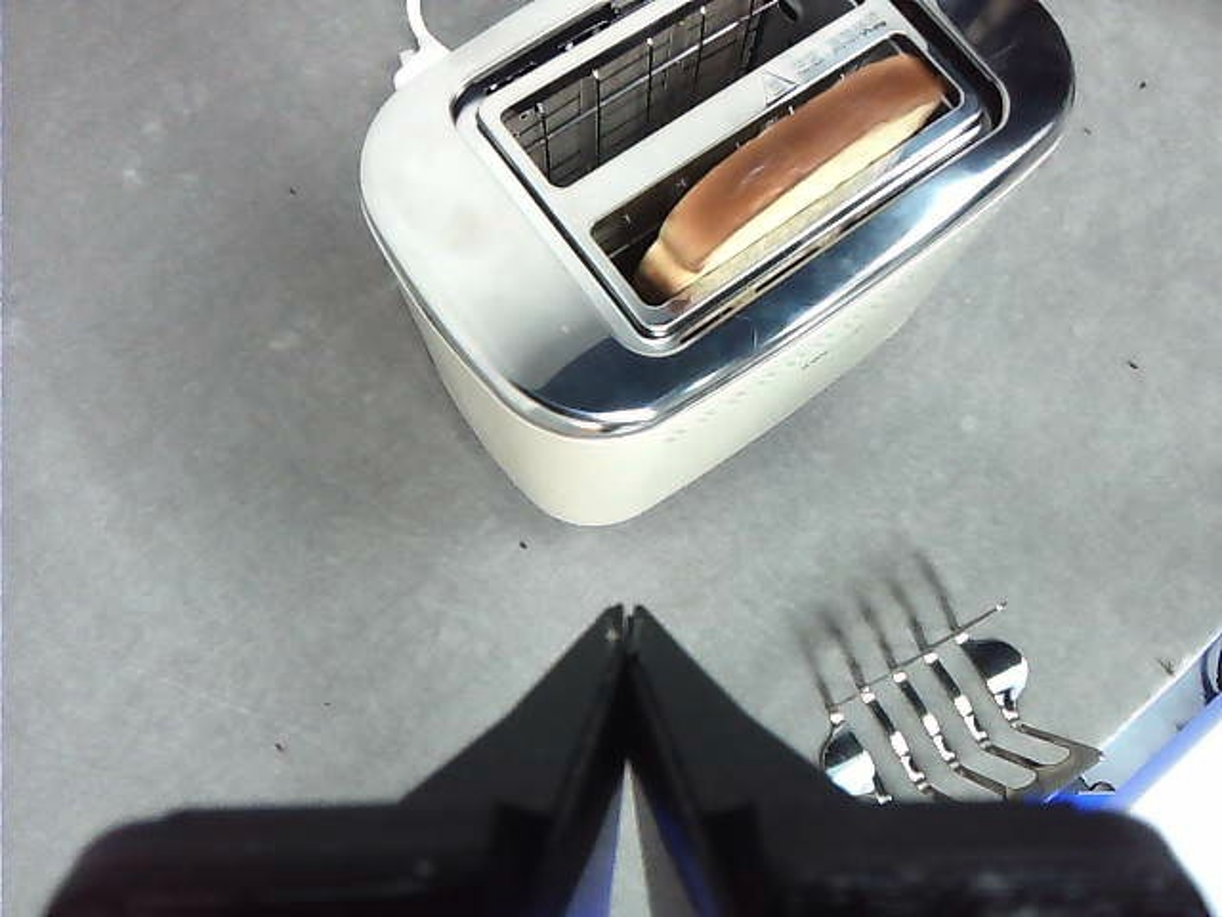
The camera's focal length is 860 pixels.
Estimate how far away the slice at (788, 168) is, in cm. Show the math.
Physical size ~ 11.0 cm
Endpoints: (639, 271), (930, 71)
Size in the image = sqrt((930 - 639)**2 + (271 - 71)**2) = 353 px
Distance = focal length * physical size / size in the image = 860 * 11.0 / 353 = 26.8 cm
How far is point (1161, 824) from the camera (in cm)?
42.3
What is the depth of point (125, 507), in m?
0.441
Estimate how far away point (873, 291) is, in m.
0.301
